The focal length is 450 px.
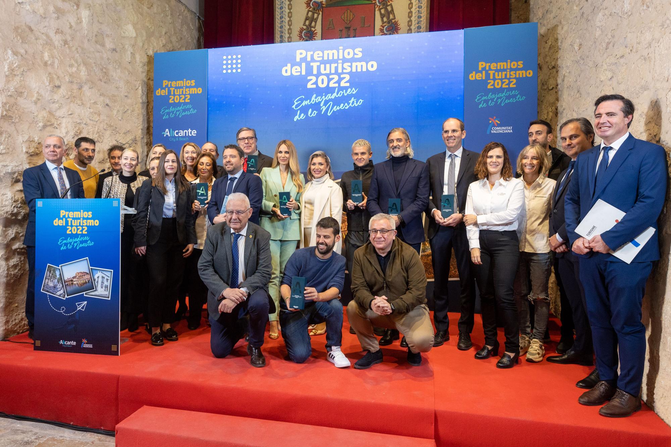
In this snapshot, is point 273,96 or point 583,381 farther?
point 273,96

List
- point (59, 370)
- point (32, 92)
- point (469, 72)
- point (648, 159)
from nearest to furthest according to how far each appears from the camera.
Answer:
point (648, 159) < point (59, 370) < point (32, 92) < point (469, 72)

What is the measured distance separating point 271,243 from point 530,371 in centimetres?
211

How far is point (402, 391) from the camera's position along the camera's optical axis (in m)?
2.55

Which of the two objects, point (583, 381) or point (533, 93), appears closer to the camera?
point (583, 381)

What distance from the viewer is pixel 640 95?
2703mm

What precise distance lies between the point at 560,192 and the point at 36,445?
11.5ft

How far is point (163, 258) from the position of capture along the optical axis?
346cm

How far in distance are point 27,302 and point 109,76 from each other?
2.70 m

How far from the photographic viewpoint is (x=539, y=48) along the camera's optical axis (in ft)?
16.5

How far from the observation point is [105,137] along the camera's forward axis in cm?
498

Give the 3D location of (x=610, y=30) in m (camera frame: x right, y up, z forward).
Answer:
(1.97, 1.38, 3.24)

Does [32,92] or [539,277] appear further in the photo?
[32,92]

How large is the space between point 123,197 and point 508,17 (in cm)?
504

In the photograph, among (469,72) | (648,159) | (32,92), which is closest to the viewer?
(648,159)

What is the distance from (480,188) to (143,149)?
174 inches

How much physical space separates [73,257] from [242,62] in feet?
10.4

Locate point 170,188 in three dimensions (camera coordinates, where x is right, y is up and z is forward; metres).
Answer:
(-1.29, 0.28, 3.54)

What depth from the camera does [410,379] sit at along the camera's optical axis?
2746mm

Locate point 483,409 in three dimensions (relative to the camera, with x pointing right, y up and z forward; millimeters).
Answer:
(770, -972, 2357)

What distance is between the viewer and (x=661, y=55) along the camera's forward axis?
2.48 metres

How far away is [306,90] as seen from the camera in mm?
5285

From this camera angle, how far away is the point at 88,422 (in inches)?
109
